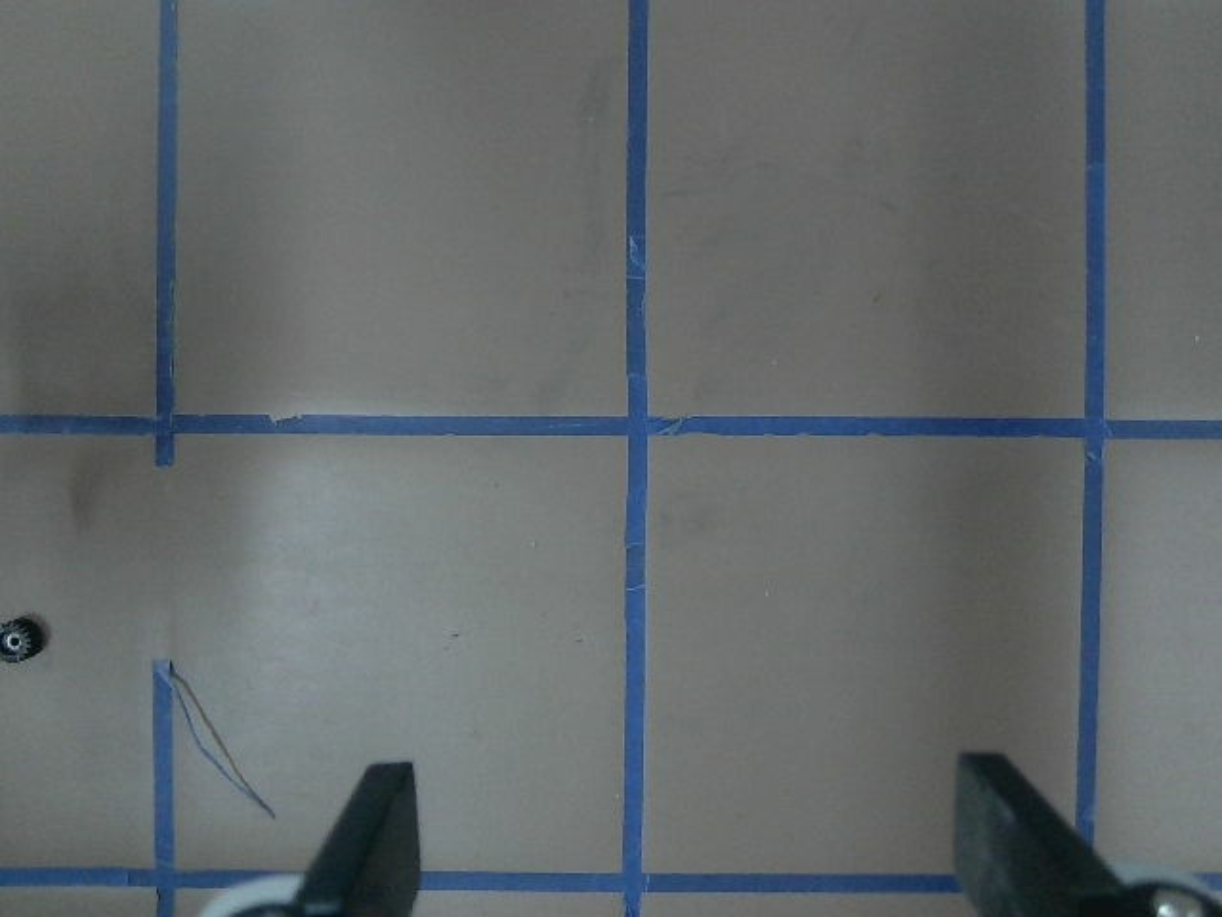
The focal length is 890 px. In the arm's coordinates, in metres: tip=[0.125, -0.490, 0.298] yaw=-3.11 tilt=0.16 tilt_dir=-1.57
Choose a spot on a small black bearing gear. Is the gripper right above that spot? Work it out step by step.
Small black bearing gear: pixel (23, 640)
Spot straight below the gripper: (639, 597)
Error right in the picture ≈ -0.319 m
Error up in the picture ≈ -0.015 m
Picture right, in the arm's axes = (cos(yaw), sin(yaw)) = (cos(-3.11), sin(-3.11)) = (-1.000, -0.032)
Picture up, in the arm's axes = (-sin(yaw), cos(yaw)) = (0.032, -1.000)
Move = error right · picture right + error up · picture up = -0.319 · (-1.000, -0.032) + (-0.015) · (0.032, -1.000) = (0.319, 0.025) m
New position = tip + move = (0.125, -0.490) + (0.319, 0.025) = (0.444, -0.465) m
Distance to move = √(0.319² + 0.025²) = 0.320 m
Lined up (within 0.02 m)? 0.320 ≥ 0.02, so no
